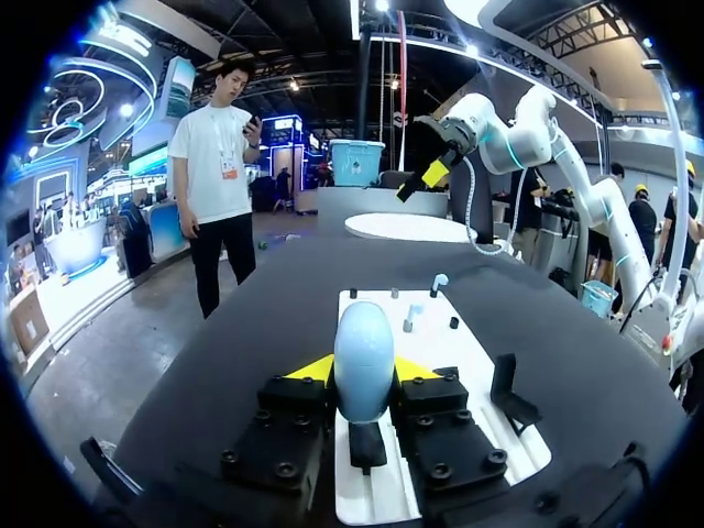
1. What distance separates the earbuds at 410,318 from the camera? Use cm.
25.0 cm
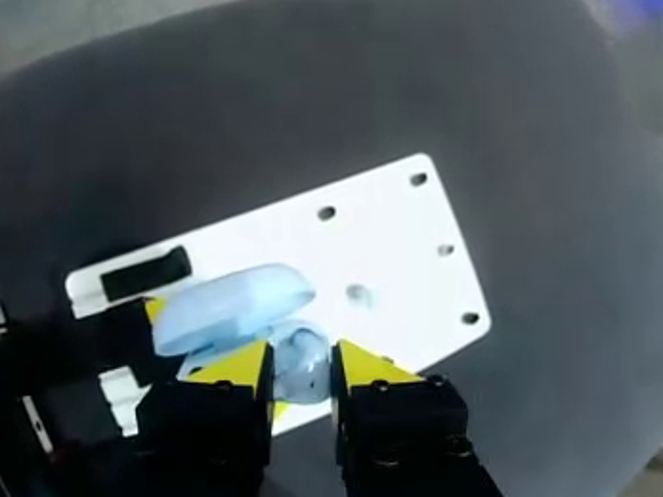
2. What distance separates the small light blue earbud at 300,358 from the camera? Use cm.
11.2 cm
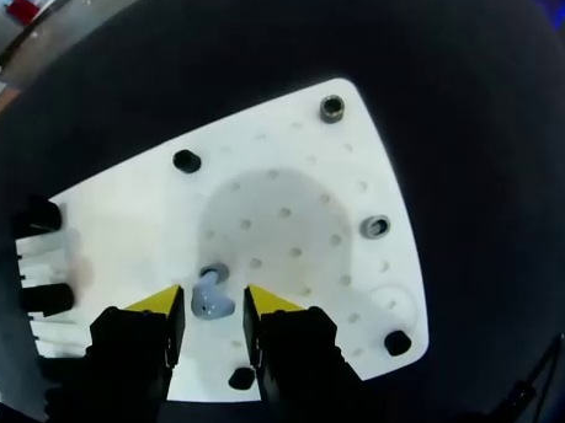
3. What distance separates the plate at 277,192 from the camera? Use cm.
12.5 cm
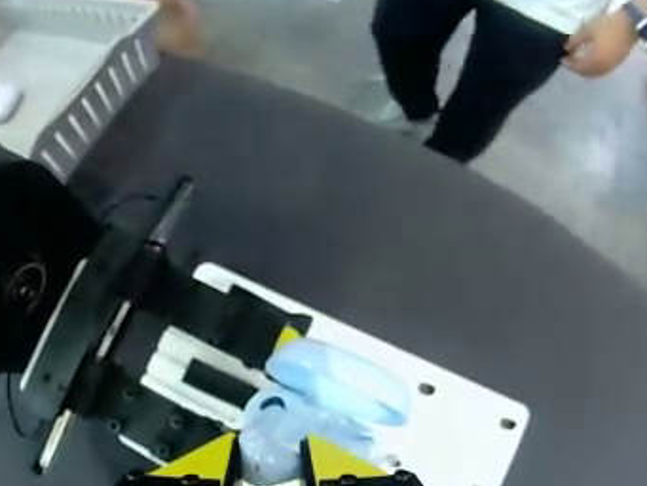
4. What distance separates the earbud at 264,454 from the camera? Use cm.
9.1 cm
